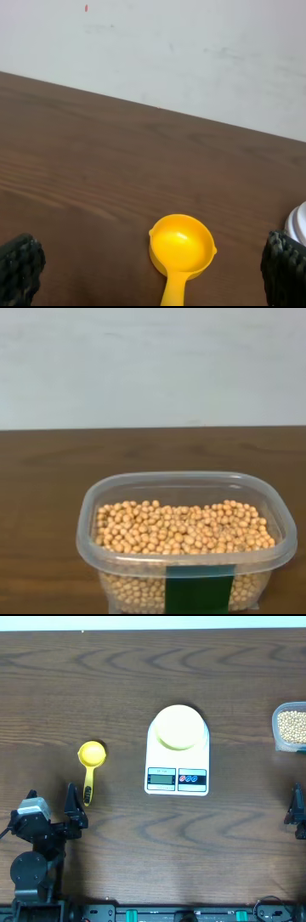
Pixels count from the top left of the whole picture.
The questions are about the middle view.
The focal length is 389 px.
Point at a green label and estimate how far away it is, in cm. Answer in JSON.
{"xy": [198, 592], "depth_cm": 26.9}
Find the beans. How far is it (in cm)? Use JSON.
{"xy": [183, 526], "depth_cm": 31.4}
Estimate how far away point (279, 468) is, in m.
0.51
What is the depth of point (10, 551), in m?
0.37
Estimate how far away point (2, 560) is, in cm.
35.5
